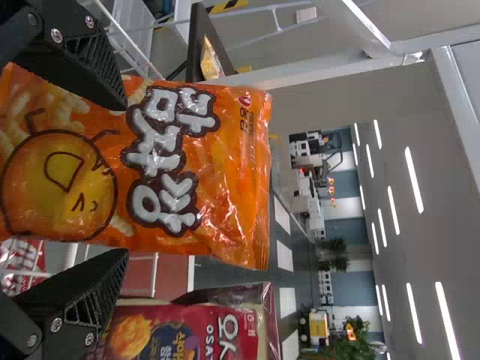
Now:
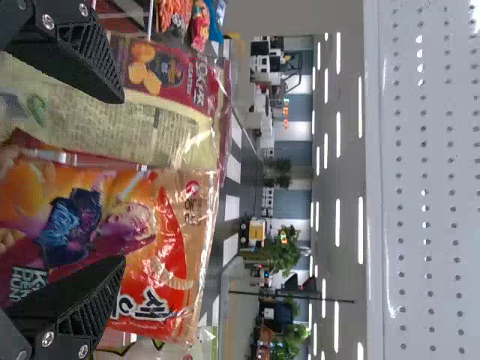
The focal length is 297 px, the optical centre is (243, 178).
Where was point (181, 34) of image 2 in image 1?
hidden
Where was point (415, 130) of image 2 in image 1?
out of view
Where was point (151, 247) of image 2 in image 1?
out of view
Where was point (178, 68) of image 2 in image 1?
[192, 342]
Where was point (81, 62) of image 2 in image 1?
on the gripper
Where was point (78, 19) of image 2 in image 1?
on the gripper
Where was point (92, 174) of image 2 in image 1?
out of view
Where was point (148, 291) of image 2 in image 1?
out of view
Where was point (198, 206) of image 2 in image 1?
out of view
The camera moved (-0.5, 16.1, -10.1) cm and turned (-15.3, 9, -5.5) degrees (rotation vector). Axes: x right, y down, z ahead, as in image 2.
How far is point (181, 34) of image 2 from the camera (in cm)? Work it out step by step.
In image 1: hidden, so can't triangulate
Depth by eye ≈ 110.2 cm
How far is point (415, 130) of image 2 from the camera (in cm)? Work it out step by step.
In image 1: out of view, so can't triangulate
Depth by eye ≈ 29.3 cm
